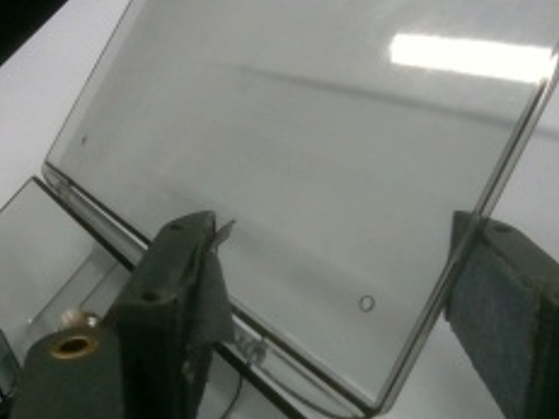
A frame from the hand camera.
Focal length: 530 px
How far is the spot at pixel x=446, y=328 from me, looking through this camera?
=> It's about 140 mm away.
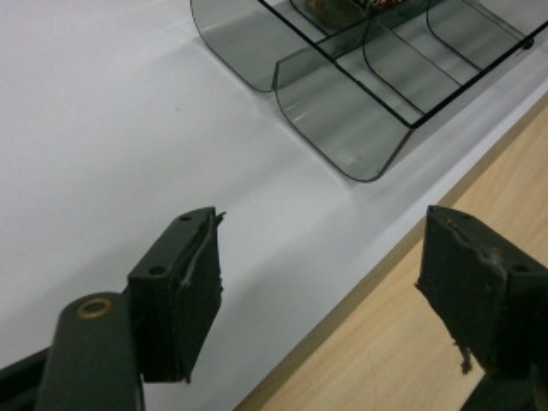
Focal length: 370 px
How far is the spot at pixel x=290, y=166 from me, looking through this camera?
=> It's about 159 mm away.
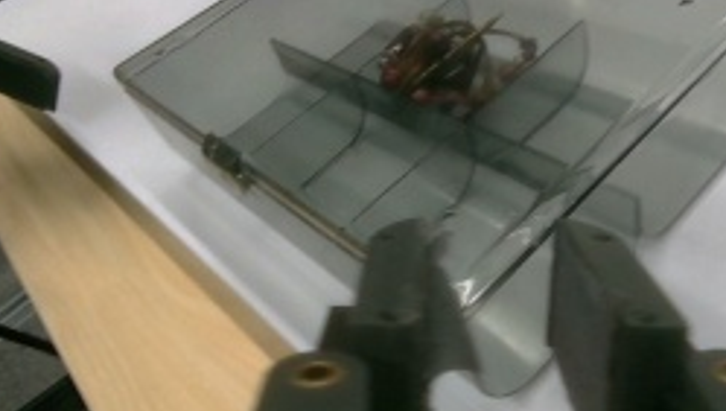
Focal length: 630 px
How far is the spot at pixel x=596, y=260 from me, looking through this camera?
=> It's about 84 mm away.
